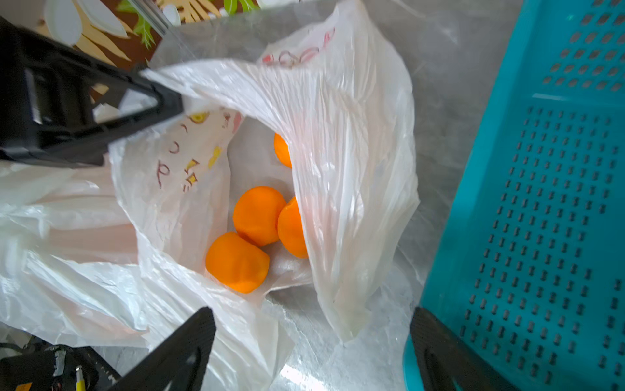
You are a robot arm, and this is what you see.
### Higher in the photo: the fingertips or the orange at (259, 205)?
The orange at (259, 205).

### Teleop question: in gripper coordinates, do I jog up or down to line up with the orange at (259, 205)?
Down.

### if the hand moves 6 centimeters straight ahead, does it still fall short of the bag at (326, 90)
Yes.

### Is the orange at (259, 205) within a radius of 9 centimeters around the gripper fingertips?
No.

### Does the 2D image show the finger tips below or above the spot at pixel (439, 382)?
Above.

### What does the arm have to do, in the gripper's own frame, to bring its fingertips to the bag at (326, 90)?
Right 0.9 centimeters, up 8.1 centimeters and forward 10.3 centimeters.

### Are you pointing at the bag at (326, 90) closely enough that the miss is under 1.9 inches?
No.

